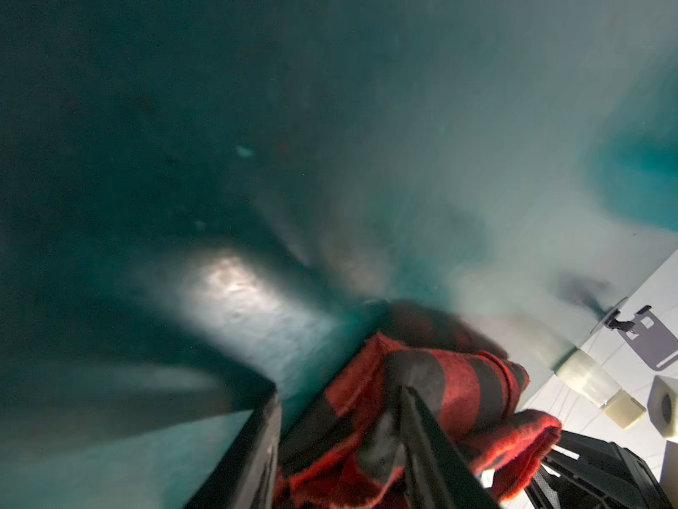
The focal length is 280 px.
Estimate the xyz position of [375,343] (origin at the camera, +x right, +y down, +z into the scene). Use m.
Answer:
(0.013, 0.030, 0.102)

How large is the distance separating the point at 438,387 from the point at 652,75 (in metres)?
0.131

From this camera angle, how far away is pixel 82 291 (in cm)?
4.7

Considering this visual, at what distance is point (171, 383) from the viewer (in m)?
0.068

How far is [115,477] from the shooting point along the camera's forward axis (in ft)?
0.253

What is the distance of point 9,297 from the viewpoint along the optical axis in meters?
0.042

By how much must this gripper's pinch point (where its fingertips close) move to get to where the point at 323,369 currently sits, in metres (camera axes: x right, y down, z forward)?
(-0.005, -0.012, 0.004)

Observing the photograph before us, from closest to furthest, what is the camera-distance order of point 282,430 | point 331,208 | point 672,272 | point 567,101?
point 331,208 → point 567,101 → point 282,430 → point 672,272

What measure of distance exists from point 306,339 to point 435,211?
0.051 m

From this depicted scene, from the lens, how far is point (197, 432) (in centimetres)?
8.4

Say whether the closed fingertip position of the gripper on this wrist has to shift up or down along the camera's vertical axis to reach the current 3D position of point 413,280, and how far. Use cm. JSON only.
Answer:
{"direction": "up", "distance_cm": 4.1}

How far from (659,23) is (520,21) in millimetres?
66

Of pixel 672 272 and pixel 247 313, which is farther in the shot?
pixel 672 272

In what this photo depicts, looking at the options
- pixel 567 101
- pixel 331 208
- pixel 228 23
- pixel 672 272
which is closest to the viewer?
pixel 228 23

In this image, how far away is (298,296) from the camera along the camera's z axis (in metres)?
0.073

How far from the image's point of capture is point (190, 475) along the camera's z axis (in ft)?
0.314

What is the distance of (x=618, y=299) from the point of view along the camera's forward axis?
43.6cm

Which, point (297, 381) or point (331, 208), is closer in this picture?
point (331, 208)

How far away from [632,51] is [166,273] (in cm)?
14.0

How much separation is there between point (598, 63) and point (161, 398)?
5.69 inches

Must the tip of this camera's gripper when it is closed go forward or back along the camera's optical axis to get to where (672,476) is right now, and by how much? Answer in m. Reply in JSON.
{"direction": "forward", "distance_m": 0.096}

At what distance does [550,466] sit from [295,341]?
277 mm

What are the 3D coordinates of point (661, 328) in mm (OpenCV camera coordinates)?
(490, 106, 430)

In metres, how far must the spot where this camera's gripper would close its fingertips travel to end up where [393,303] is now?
0.038

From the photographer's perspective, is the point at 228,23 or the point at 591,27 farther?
the point at 591,27

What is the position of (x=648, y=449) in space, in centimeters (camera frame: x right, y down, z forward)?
(53.0, 31.3, 49.1)

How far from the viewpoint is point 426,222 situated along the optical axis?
83 mm
